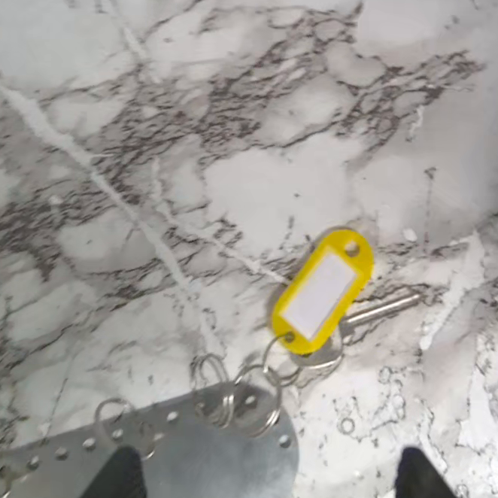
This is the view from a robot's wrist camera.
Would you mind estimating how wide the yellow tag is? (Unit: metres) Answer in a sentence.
In reality, the yellow tag is 0.022 metres wide.
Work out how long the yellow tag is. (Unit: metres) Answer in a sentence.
The span of the yellow tag along its longest direction is 0.049 metres.
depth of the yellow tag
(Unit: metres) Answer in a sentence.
Along the camera's viewing axis, the yellow tag is 0.189 metres out.
